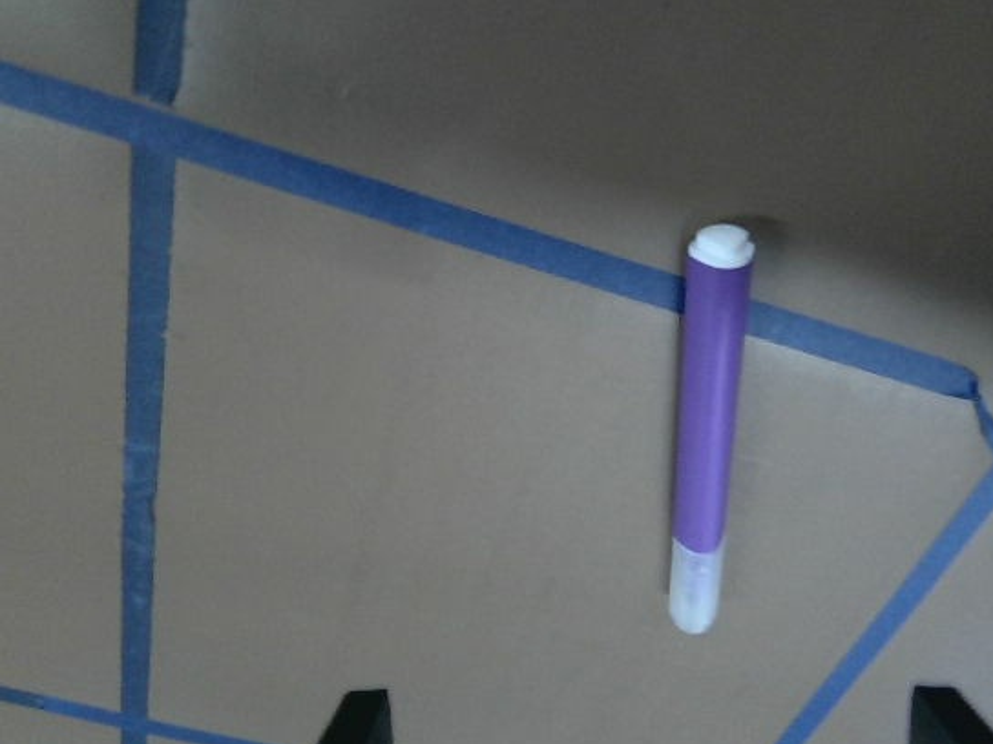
Do you know how wide the purple pen is? (Unit: m) Number only.
Answer:
0.015
